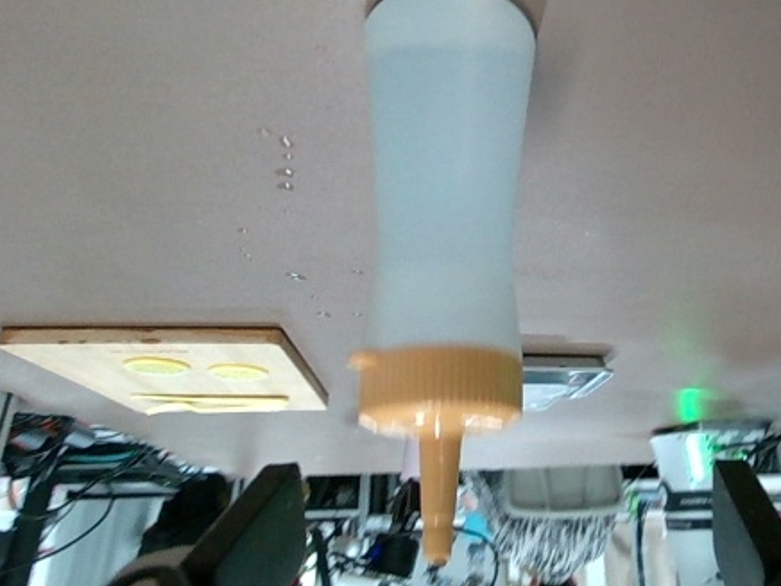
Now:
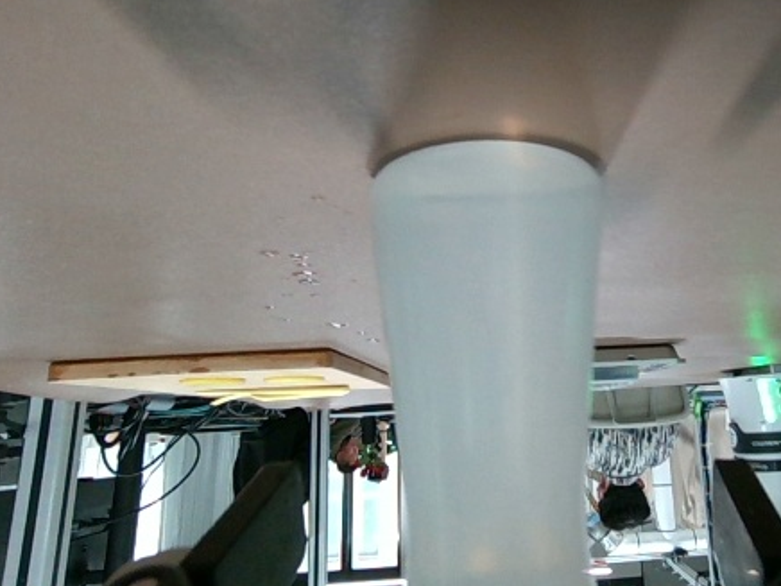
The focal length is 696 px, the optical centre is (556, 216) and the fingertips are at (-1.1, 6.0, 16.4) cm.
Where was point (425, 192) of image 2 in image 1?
[407, 34]
